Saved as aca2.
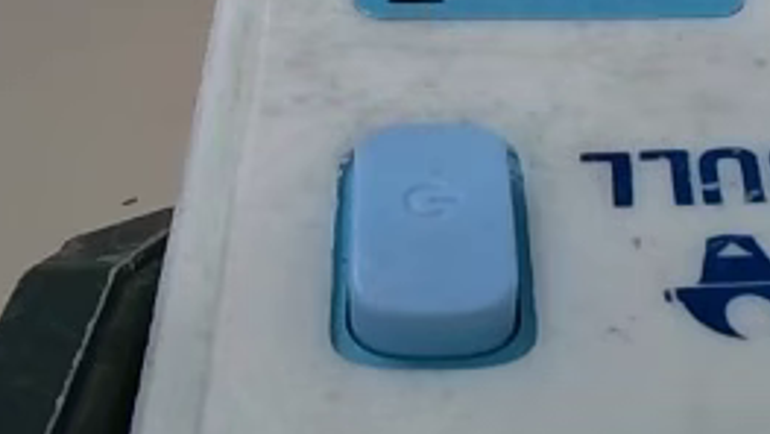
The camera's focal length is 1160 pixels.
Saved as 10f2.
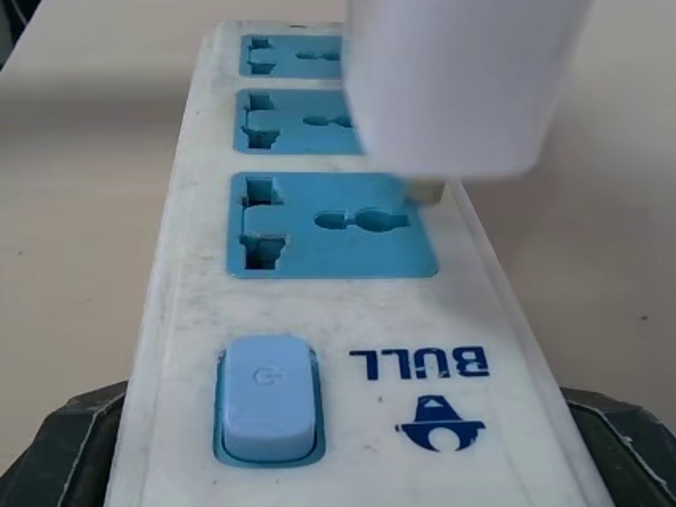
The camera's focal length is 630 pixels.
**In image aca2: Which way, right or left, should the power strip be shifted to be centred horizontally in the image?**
left

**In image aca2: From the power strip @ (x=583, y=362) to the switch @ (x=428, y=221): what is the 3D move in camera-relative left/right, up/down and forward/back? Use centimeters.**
left 0.9 centimeters, up 0.8 centimeters, forward 0.3 centimeters

